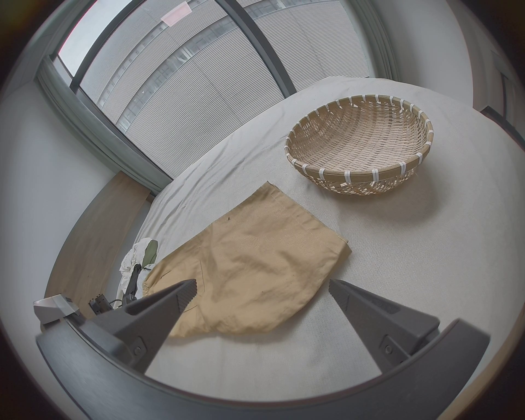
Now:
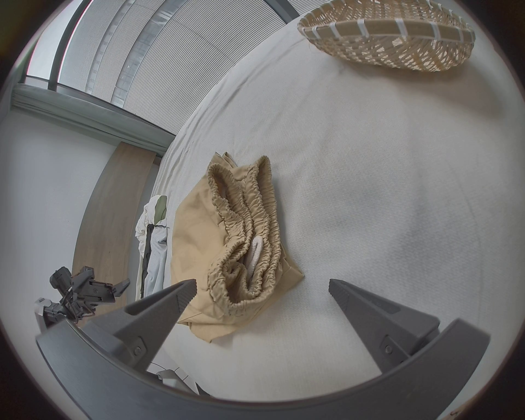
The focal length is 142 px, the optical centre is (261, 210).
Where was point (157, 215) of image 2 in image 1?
[146, 258]
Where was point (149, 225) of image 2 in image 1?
[137, 266]
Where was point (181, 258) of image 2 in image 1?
hidden
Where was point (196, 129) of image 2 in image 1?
[195, 189]
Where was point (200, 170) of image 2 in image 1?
[196, 232]
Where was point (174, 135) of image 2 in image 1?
[171, 179]
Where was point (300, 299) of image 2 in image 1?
[264, 342]
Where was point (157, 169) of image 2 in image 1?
[148, 206]
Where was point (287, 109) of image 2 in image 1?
[269, 209]
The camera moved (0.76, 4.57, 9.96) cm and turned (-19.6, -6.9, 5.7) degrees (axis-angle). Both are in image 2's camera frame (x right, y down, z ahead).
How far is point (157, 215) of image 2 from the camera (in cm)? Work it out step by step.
In image 1: (146, 258)
Lens distortion: too large to triangulate
Depth: about 50.8 cm
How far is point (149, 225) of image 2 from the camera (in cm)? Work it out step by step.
In image 1: (137, 266)
Lens distortion: too large to triangulate
Depth: about 51.7 cm
